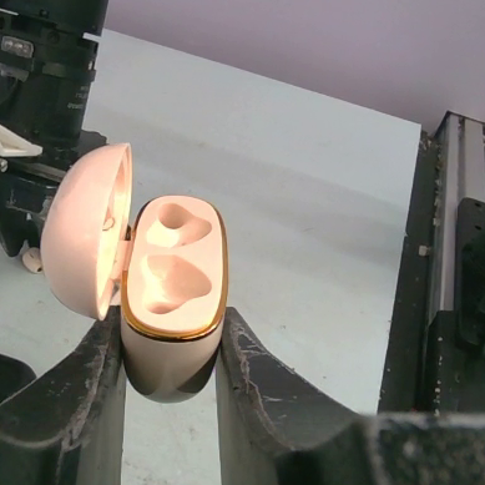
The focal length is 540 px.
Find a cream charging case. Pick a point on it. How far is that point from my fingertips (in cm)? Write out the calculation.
Where the fingertips would meet: pixel (176, 317), depth ~ 14.9 cm
Cream charging case: pixel (157, 258), depth ~ 11.9 cm
Ahead = object depth - fingertip depth = 11.9 - 14.9 = -3.0 cm
Right of the fingertips ~ -0.4 cm
Down from the fingertips ~ -1.6 cm
Total distance = sqrt(ahead**2 + right**2 + down**2) = sqrt((-3.0)**2 + (-0.4)**2 + (-1.6)**2) = 3.4 cm
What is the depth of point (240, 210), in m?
0.465
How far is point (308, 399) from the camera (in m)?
0.085
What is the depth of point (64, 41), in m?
0.270
